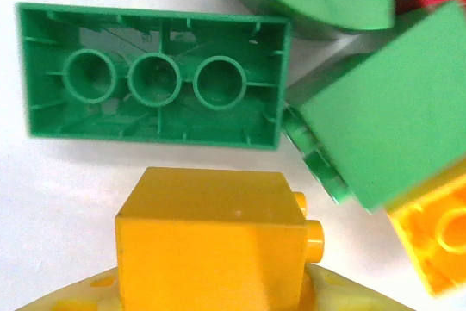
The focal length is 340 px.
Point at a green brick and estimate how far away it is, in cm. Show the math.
Position in the image: (114, 73)
Edges: (25, 69), (285, 83)
Span in pixels = √((285 - 25)² + (83 - 69)²) = 260 px
Physical span ≈ 6.3 cm
Distance = focal length × physical span / span in pixels = 340 × 6.3 / 260 = 8.2 cm
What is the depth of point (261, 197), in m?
0.076
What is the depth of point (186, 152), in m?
0.110
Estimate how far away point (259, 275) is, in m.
0.069
